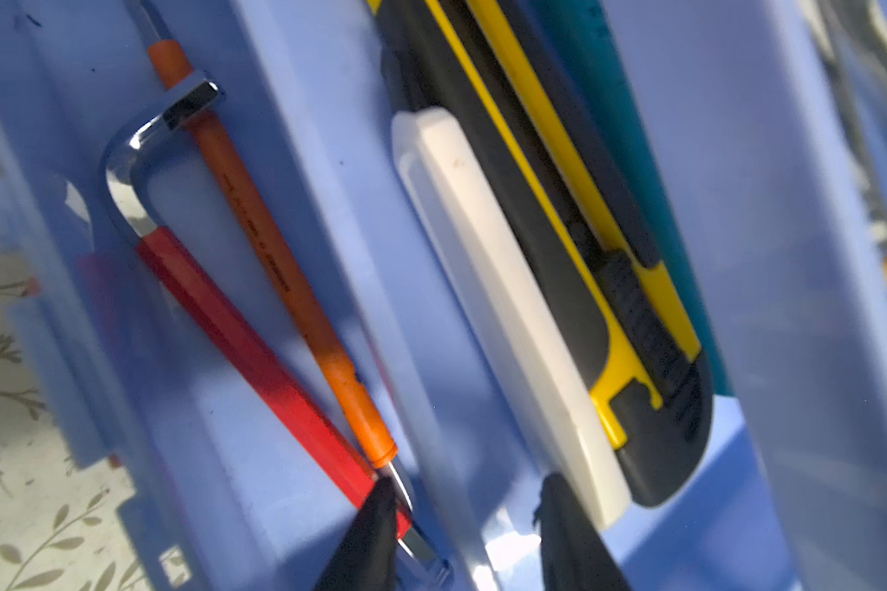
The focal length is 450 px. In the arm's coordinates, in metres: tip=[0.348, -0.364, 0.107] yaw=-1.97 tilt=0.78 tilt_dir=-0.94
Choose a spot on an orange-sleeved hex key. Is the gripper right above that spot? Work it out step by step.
Orange-sleeved hex key: at (167, 54)
Going straight down, the gripper lands at: (362, 433)
Gap right in the image ≈ -0.071 m
Gap up in the image ≈ 0.120 m
Image right, in the arm's axes = (cos(yaw), sin(yaw)) = (cos(-1.97), sin(-1.97)) = (-0.389, -0.921)
Image up, in the arm's axes = (-sin(yaw), cos(yaw)) = (0.921, -0.389)
Move = gap right × image right + gap up × image up = -0.071 × (-0.389, -0.921) + 0.120 × (0.921, -0.389) = (0.138, 0.019) m
Target = tip + move = (0.348, -0.364) + (0.138, 0.019) = (0.486, -0.345) m
Distance to move = √(0.138² + 0.019²) = 0.139 m
Lined up (within 0.02 m)? 0.139 ≥ 0.02, so no
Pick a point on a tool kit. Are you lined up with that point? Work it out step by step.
Tool kit: at (583, 317)
Going straight down, the gripper lands at: (362, 433)
Gap right in the image ≈ 0.023 m
Gap up in the image ≈ 0.036 m
Image right, in the arm's axes = (cos(yaw), sin(yaw)) = (cos(-1.97), sin(-1.97)) = (-0.389, -0.921)
Image up, in the arm's axes = (-sin(yaw), cos(yaw)) = (0.921, -0.389)
Move = gap right × image right + gap up × image up = 0.023 × (-0.389, -0.921) + 0.036 × (0.921, -0.389) = (0.024, -0.035) m
Target = tip + move = (0.348, -0.364) + (0.024, -0.035) = (0.372, -0.399) m
Distance to move = √(0.024² + (-0.035)²) = 0.042 m
Lined up (within 0.02 m)? 0.042 ≥ 0.02, so no
